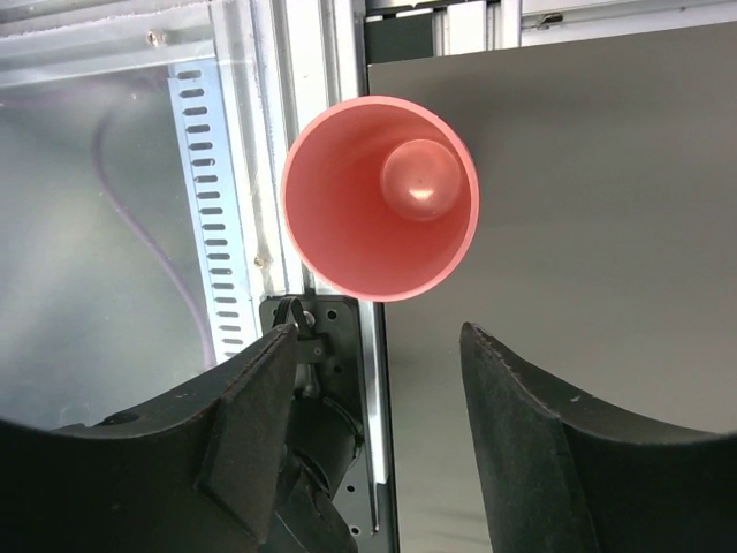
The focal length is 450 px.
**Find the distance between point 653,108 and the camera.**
About 223 mm

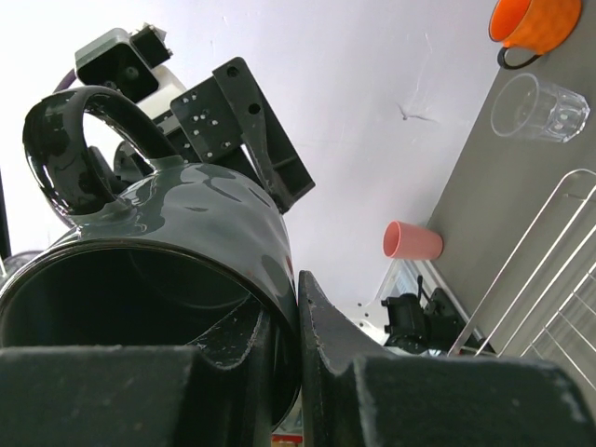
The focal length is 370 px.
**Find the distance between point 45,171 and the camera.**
About 88 mm

